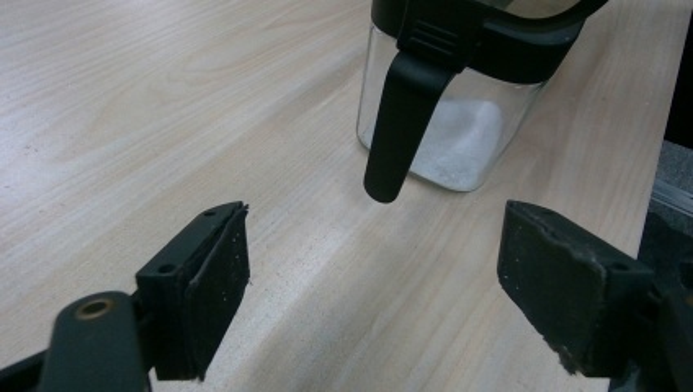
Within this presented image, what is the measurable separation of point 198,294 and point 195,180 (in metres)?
0.113

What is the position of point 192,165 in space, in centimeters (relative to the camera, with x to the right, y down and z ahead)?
(-7.6, -1.5, 17.4)

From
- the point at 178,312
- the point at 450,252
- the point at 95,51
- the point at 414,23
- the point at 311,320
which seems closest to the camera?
the point at 178,312

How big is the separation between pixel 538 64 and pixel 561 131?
4.65 inches

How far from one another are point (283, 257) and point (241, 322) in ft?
0.101

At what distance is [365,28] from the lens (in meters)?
0.269

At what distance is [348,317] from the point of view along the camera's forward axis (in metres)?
0.137

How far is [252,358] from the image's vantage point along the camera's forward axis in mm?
125

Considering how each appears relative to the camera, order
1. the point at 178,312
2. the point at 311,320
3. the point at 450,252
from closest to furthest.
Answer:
the point at 178,312
the point at 311,320
the point at 450,252

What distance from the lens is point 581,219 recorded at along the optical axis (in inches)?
6.94

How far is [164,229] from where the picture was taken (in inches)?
5.99

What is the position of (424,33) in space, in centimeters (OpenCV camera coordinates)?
(2.4, -5.2, 11.2)

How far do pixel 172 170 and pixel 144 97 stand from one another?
61mm

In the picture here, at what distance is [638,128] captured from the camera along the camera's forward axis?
0.741ft

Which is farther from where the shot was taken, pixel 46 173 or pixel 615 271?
pixel 46 173

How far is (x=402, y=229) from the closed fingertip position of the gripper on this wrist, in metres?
0.053

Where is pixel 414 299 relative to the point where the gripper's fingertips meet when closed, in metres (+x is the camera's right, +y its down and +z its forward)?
(0.018, 0.035, 0.030)

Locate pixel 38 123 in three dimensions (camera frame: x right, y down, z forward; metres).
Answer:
(-0.159, -0.038, 0.181)

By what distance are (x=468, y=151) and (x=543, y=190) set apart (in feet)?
0.195

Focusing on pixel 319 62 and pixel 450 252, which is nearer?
pixel 450 252

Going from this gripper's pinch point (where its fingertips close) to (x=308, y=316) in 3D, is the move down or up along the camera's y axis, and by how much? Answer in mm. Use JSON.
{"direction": "down", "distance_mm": 39}

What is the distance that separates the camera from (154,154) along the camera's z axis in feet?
0.577

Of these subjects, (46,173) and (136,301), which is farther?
(46,173)

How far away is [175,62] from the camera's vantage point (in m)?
0.222

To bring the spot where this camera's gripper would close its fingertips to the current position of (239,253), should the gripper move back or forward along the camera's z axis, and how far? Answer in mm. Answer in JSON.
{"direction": "back", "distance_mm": 23}

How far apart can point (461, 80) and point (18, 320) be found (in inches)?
7.18

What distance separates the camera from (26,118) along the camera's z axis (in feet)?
0.598
